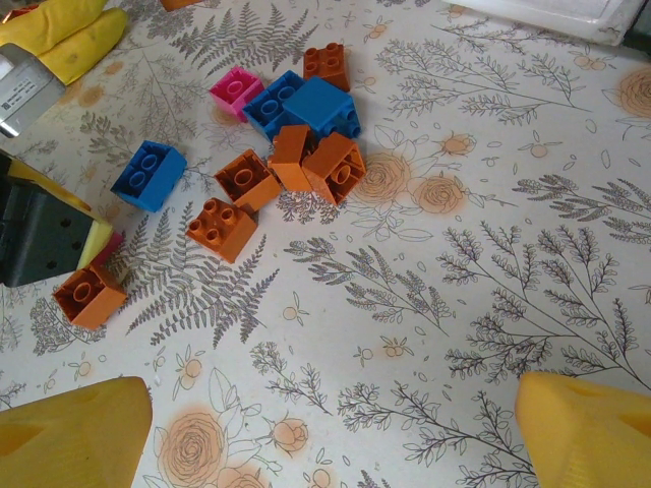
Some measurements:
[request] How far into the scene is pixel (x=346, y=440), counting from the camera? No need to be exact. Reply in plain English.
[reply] 8 inches or so.
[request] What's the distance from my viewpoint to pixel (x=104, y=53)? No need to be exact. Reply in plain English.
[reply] The camera is 16 inches from pixel (x=104, y=53).
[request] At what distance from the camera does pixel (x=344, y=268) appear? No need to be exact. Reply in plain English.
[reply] I'd estimate 9 inches.
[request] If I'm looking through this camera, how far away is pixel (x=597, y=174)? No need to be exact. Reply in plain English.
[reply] Its depth is about 9 inches.
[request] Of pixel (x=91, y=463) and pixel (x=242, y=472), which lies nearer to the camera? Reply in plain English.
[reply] Pretty sure it's pixel (x=91, y=463).
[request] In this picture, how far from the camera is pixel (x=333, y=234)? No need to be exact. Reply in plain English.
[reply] Its depth is about 10 inches.
